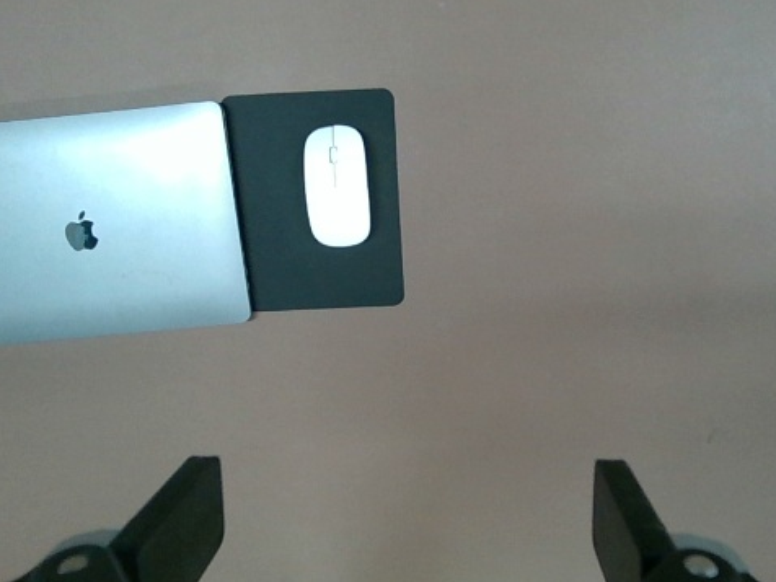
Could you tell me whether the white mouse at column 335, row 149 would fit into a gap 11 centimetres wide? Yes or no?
Yes.
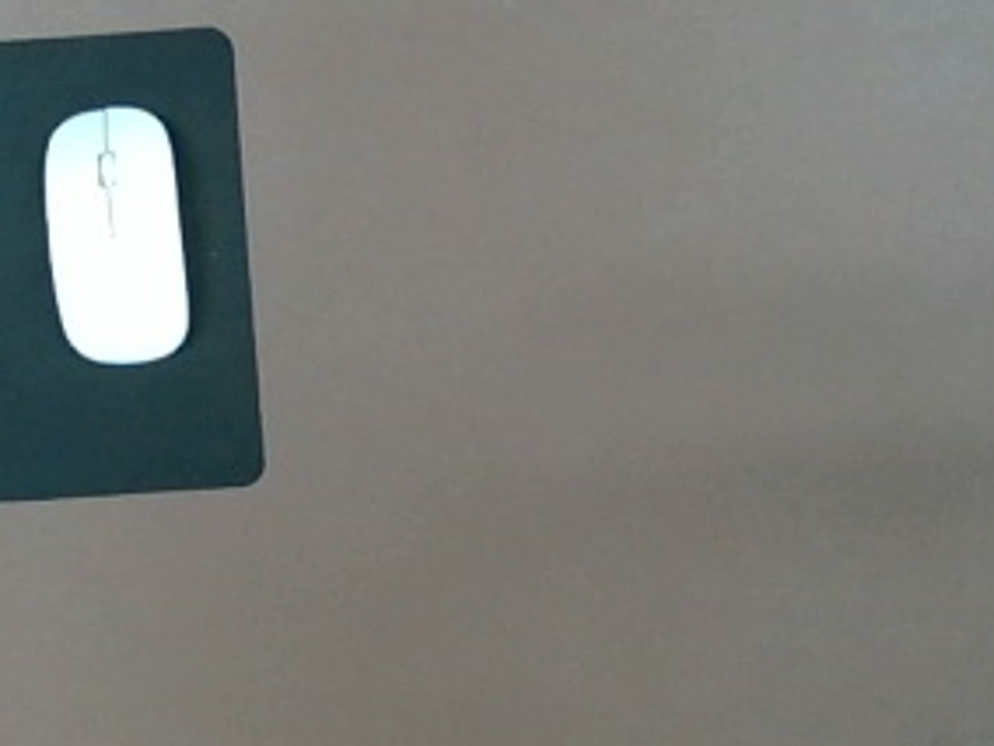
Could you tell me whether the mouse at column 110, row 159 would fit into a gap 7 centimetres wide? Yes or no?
Yes.
